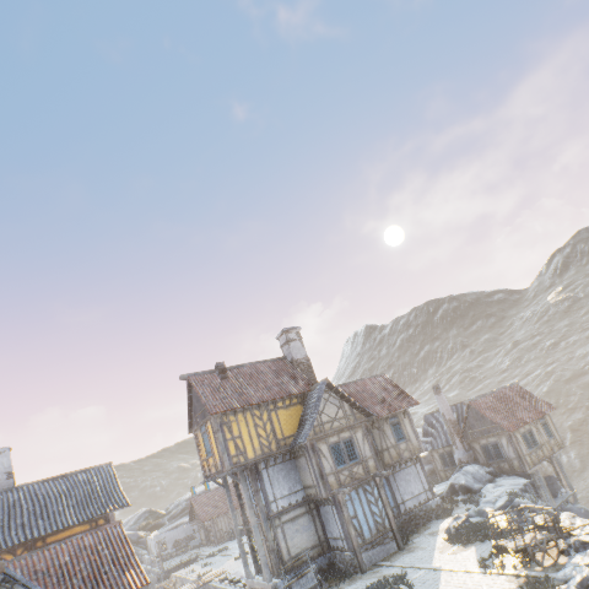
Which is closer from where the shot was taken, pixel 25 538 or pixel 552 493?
pixel 25 538

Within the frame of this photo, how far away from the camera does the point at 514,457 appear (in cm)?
2707

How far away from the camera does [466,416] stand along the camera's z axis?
1180 inches

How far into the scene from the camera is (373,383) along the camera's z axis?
91.0 ft

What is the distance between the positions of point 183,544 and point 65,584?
36590 millimetres

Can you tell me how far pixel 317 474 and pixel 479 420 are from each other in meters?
16.1

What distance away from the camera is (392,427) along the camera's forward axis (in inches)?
973

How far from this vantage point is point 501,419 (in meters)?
28.3

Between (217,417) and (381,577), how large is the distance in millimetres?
11197

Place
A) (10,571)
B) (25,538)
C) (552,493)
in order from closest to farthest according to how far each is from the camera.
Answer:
(10,571) < (25,538) < (552,493)

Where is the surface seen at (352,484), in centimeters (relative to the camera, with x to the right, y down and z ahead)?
(326, 1068, 2063)

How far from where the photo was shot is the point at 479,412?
96.1ft

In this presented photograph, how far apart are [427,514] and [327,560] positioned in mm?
7261

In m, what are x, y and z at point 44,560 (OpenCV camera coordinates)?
(-11.15, 12.10, 17.42)

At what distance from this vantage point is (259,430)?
860 inches

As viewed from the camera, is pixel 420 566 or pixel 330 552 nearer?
pixel 420 566

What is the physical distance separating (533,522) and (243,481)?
13987 millimetres

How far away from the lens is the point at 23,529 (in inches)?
804

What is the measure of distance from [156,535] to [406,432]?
3911 cm

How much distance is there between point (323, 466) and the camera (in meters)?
20.5

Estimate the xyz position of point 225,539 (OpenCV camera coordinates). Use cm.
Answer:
(-804, 2912, 4419)

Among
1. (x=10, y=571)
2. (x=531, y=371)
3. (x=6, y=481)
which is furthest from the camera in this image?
(x=531, y=371)

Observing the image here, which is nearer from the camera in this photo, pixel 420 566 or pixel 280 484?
pixel 420 566
